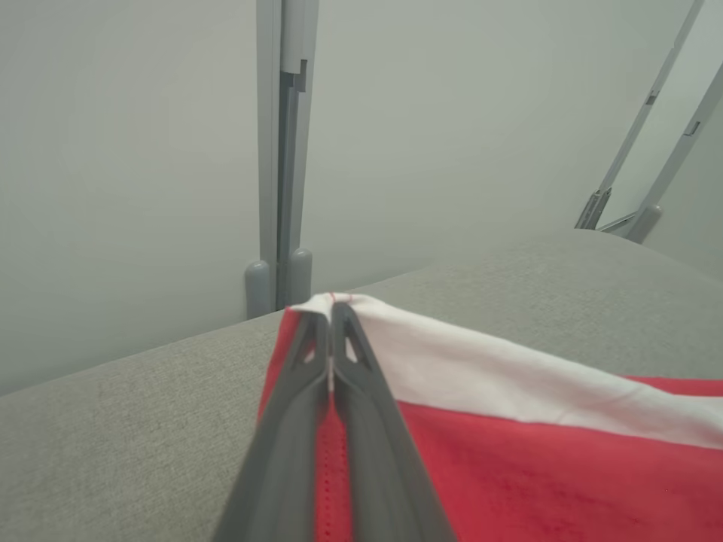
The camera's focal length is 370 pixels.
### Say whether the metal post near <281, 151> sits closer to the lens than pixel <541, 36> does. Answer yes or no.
Yes

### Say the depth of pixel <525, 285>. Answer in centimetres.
Around 35.1 centimetres

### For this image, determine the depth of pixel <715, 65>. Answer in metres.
Around 0.896 metres

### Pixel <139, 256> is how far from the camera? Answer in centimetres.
Around 43.3 centimetres

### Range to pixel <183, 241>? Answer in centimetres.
Around 45.8 centimetres

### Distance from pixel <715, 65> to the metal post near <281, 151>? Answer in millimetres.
Around 1078 millimetres

